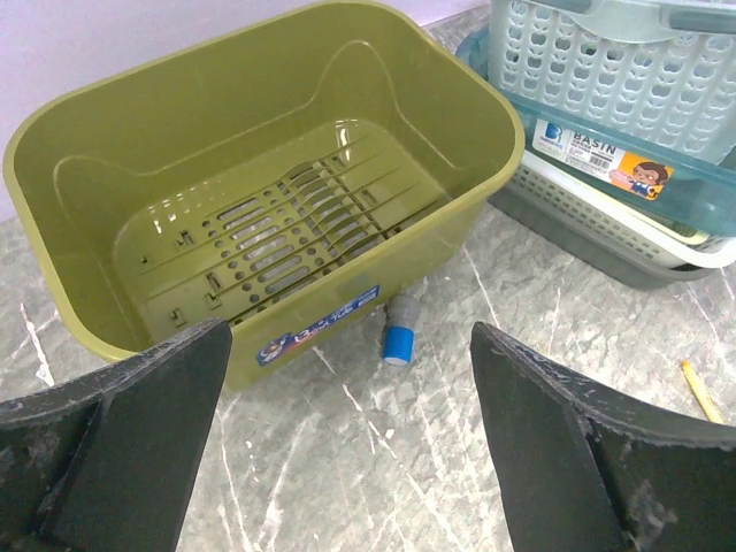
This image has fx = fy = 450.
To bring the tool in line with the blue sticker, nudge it left.
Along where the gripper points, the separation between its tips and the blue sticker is 11.3 cm.
